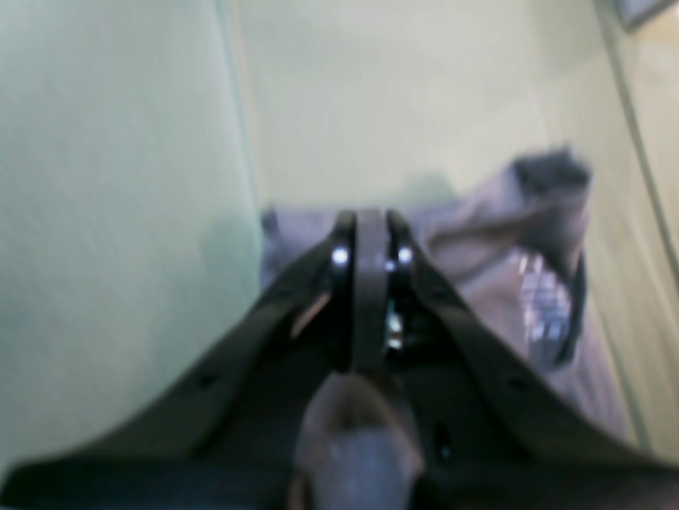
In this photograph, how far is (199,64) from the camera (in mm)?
190

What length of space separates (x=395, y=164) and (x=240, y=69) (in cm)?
9.7

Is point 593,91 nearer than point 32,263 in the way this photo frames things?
No

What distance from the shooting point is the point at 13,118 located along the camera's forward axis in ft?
0.512

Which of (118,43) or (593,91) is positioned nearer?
(118,43)

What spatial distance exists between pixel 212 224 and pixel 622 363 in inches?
12.01

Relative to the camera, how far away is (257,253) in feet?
0.604

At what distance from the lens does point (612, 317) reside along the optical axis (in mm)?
285

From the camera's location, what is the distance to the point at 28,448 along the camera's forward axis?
0.139 metres

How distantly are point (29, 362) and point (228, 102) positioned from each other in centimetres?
13.6

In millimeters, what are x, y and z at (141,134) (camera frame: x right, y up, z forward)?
(-86, 53, 174)

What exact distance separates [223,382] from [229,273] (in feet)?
0.387

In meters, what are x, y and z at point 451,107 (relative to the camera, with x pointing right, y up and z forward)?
(0.076, 0.099, 0.255)

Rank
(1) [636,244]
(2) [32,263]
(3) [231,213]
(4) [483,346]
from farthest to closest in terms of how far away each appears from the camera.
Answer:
(1) [636,244], (3) [231,213], (2) [32,263], (4) [483,346]

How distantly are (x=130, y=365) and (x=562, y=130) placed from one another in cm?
33.5

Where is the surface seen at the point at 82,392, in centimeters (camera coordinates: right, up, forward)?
(-9.6, -5.1, 14.8)

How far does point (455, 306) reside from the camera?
8.5cm

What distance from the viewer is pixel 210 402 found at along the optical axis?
0.198 ft

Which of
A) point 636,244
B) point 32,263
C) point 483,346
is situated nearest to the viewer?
point 483,346

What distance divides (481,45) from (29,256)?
11.80 inches

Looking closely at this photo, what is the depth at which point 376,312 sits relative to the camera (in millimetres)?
99

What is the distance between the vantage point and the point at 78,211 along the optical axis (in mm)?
159
